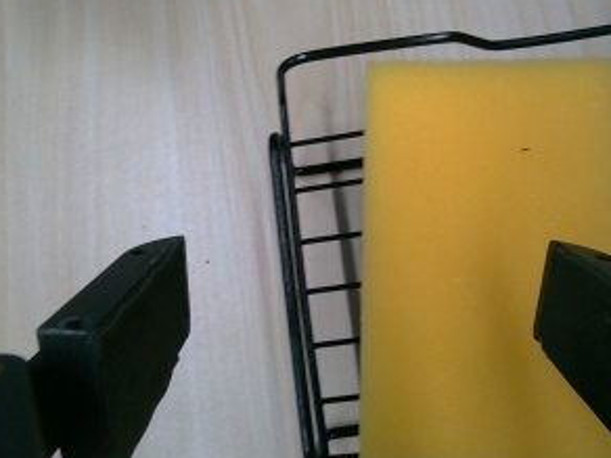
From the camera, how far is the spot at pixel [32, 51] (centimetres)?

Estimated at 22.3 centimeters.

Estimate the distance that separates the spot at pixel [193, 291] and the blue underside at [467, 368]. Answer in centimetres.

I don't see any blue underside in this image.

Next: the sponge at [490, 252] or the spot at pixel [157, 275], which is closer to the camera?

That would be the spot at pixel [157, 275].

